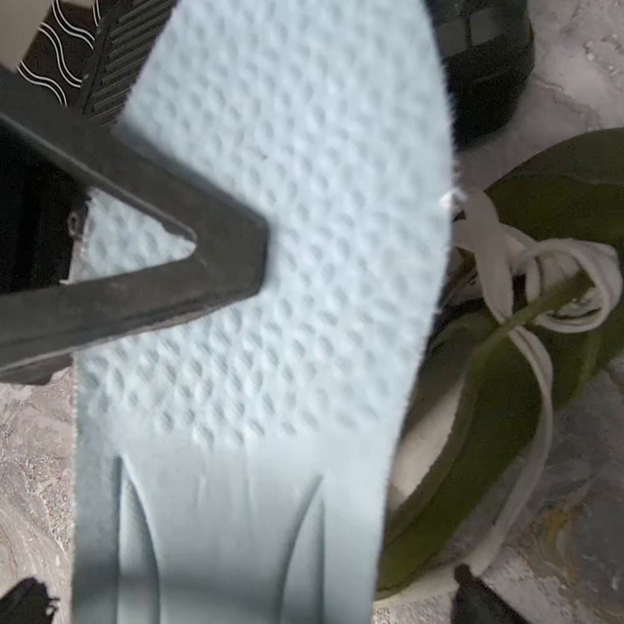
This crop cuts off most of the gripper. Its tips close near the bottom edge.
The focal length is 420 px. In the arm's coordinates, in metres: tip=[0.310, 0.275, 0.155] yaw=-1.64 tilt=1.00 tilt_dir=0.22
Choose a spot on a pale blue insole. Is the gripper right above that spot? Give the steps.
Pale blue insole: at (273, 388)
Spot straight below the gripper: (367, 600)
Error right in the picture ≈ 0.015 m, ignoring height (the point only appears left of the landing spot because of the viewpoint)
Error up in the picture ≈ 0.037 m
Picture right, in the arm's axes = (cos(yaw), sin(yaw)) = (cos(-1.64), sin(-1.64)) = (-0.069, -0.998)
Picture up, in the arm's axes = (-sin(yaw), cos(yaw)) = (0.998, -0.069)
Move = error right × picture right + error up × picture up = 0.015 × (-0.069, -0.998) + 0.037 × (0.998, -0.069) = (0.036, -0.018) m
Goal = tip + move = (0.310, 0.275) + (0.036, -0.018) = (0.346, 0.257) m
Length of the move = √(0.036² + (-0.018)²) = 0.040 m
Lined up (within 0.02 m)? 0.040 ≥ 0.02, so no
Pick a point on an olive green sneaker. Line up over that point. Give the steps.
Olive green sneaker: at (578, 259)
Spot straight below the gripper: (367, 600)
Error right in the picture ≈ 0.100 m
Error up in the picture ≈ 0.095 m
Picture right, in the arm's axes = (cos(yaw), sin(yaw)) = (cos(-1.64), sin(-1.64)) = (-0.069, -0.998)
Picture up, in the arm's axes = (-sin(yaw), cos(yaw)) = (0.998, -0.069)
Move = error right × picture right + error up × picture up = 0.100 × (-0.069, -0.998) + 0.095 × (0.998, -0.069) = (0.088, -0.106) m
Goal = tip + move = (0.310, 0.275) + (0.088, -0.106) = (0.398, 0.169) m
Length of the move = √(0.088² + (-0.106)²) = 0.138 m
Lined up to begin with (within 0.02 m)? 0.138 ≥ 0.02, so no
